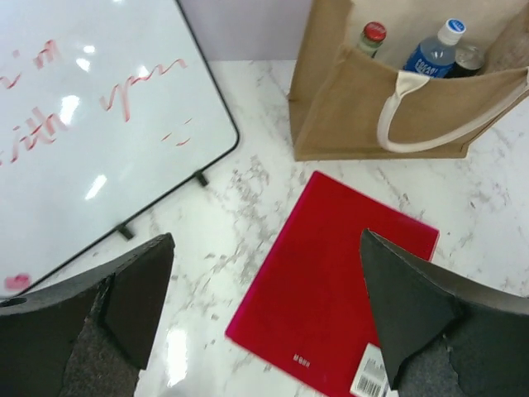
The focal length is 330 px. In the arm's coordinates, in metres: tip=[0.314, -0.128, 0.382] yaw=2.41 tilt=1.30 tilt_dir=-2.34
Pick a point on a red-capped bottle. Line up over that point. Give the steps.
Red-capped bottle: at (374, 35)
Where the gripper would land: (240, 310)
Offset right in the picture ≈ 0.141 m
Offset up in the picture ≈ 0.286 m
Picture right, in the arm's axes = (cos(yaw), sin(yaw)) = (cos(2.41), sin(2.41)) = (-0.744, 0.668)
Picture up, in the arm's axes = (-sin(yaw), cos(yaw)) = (-0.668, -0.744)
Move = offset right × picture right + offset up × picture up = 0.141 × (-0.744, 0.668) + 0.286 × (-0.668, -0.744) = (-0.296, -0.119) m
Goal = tip + move = (0.314, -0.128) + (-0.296, -0.119) = (0.018, -0.247) m
Length of the move = √((-0.296)² + (-0.119)²) = 0.319 m
Lined up before moving (within 0.02 m)? 0.319 ≥ 0.02, so no
